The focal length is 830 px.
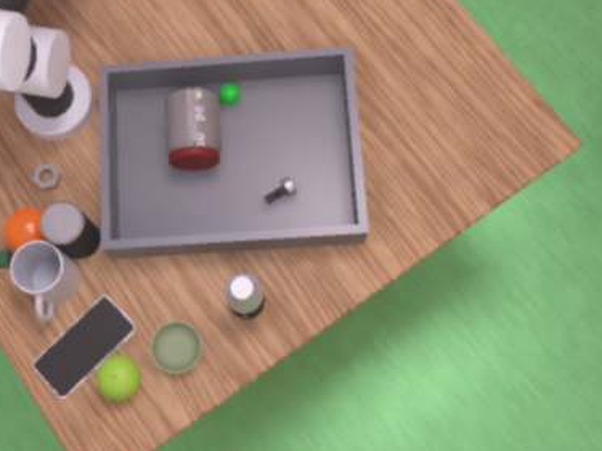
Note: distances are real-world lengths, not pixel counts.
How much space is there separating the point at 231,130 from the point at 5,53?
44.0cm

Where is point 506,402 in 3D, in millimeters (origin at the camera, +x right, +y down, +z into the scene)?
(450, 390, 1885)

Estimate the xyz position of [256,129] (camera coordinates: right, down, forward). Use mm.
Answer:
(-74, -157, 1354)

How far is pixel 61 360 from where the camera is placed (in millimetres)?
1255

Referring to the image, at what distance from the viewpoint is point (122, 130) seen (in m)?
1.351

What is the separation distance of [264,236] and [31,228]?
358mm

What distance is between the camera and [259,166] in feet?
4.395

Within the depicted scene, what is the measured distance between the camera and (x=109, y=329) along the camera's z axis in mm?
1268

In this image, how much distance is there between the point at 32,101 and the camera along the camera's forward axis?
4.114 ft

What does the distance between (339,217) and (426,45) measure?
326 millimetres

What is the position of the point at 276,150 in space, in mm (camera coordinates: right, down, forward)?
(-40, -122, 1346)

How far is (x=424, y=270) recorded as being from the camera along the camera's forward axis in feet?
6.405

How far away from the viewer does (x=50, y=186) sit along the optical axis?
1312 millimetres

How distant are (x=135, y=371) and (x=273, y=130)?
444 millimetres

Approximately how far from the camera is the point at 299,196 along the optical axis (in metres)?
1.328

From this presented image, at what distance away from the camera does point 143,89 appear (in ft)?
4.492

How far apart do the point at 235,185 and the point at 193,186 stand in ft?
0.221
